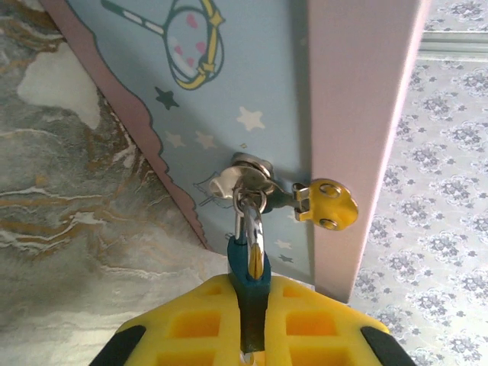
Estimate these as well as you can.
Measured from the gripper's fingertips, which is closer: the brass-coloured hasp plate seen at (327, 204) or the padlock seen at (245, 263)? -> padlock
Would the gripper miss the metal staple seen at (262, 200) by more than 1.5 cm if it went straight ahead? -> Yes
